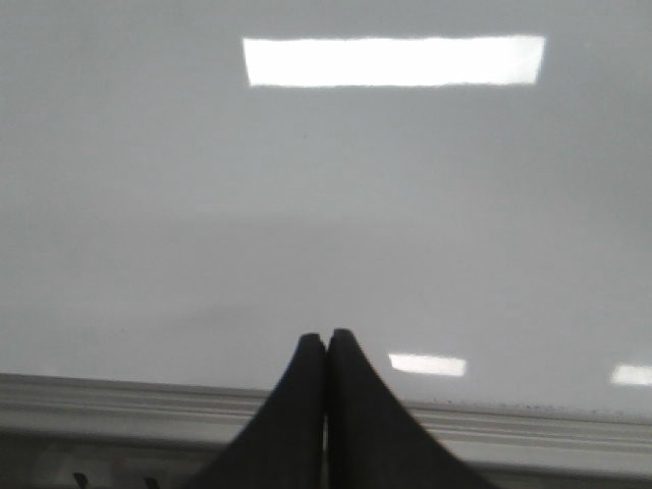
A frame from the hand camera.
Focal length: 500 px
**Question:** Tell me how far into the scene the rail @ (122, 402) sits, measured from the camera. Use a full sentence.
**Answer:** Along the camera's viewing axis, the rail @ (122, 402) is 0.181 m out.

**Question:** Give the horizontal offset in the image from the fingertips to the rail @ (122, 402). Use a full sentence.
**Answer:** The off-center distance of the rail @ (122, 402) from the gripper centerline is 0.074 m left.

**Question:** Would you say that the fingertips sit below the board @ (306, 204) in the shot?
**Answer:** Yes.

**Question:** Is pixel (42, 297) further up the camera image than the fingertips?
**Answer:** Yes.

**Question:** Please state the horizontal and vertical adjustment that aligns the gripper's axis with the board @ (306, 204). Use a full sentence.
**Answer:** To line the gripper up with the board @ (306, 204), it should move 0.009 m left and 0.015 m up.

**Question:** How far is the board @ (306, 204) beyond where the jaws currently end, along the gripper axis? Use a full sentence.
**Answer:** To be level with the board @ (306, 204), the gripper must still advance 0.083 m.

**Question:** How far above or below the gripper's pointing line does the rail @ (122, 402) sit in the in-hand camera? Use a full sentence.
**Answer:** To bring the jaws onto the rail @ (122, 402) vertically in the wrist view, the gripper should travel 0.049 m down.

